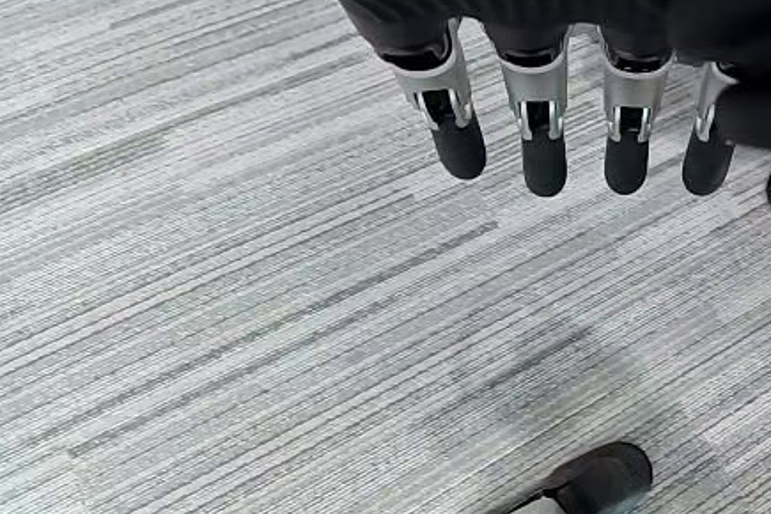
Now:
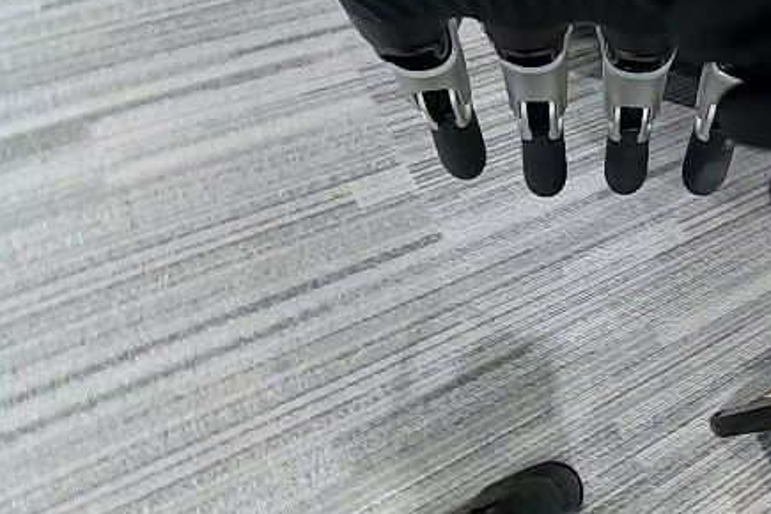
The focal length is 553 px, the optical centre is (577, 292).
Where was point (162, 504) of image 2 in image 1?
[255, 492]
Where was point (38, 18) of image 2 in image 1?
[108, 37]
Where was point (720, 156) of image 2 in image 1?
on the gripper
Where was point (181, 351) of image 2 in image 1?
[262, 347]
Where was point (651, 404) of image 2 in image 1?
[715, 382]
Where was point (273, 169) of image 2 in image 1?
[334, 168]
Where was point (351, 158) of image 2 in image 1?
[406, 153]
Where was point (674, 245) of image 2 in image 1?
[730, 219]
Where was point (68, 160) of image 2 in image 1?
[146, 172]
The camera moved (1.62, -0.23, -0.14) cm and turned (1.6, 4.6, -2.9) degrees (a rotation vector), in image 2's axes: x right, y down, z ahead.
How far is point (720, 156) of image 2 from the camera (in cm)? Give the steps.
In image 1: it moves with the camera, so can't triangulate
Depth ≈ 17.4 cm
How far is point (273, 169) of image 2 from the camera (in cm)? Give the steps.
In image 1: (334, 168)
Lens distortion: small
Corrected for the turn = (334, 168) rotated by (-1.6, -4.6, 2.9) degrees = (287, 166)
Parallax in x = 287 - 273 = 14 px
Pixels from centre = 287 - 577 = -290 px
Depth = (focal length * move right - pixels from centre * move ahead) / parallax = (553 * 1.62 - (-290) * (-0.14)) / 14 = (895.86 - 40.6) / 14 = 855.26 / 14 = 61.1 cm
